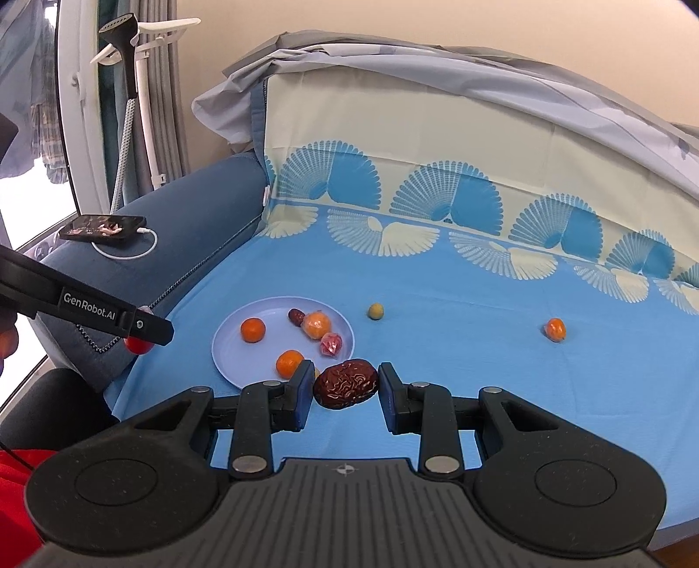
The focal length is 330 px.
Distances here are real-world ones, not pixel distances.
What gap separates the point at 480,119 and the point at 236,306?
2.126 feet

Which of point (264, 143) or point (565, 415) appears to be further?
point (264, 143)

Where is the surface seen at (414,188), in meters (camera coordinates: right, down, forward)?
(0.156, -0.244, 0.727)

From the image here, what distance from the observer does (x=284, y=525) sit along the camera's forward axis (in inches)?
1.60

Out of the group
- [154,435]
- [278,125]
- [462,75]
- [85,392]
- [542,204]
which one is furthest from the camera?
[278,125]

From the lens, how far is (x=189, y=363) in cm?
41.2

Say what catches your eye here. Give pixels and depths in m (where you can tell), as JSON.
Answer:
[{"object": "garment steamer", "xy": [127, 48]}, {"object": "wrinkled dark date", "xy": [346, 383], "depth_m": 0.127}, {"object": "grey cover", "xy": [481, 74], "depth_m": 0.554}]

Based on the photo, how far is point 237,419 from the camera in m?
0.07

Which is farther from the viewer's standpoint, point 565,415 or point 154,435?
point 565,415

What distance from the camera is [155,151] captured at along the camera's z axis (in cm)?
79.0

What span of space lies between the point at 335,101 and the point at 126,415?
75.0cm

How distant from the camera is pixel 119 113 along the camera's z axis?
2.236 feet

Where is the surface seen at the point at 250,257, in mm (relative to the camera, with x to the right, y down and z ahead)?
(-201, -72, 653)

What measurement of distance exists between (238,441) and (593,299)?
0.72 meters

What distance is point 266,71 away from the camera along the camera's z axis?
2.240 feet

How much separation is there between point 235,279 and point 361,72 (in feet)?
1.80

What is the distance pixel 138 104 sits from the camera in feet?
2.16

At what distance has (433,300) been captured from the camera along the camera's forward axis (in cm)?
55.1
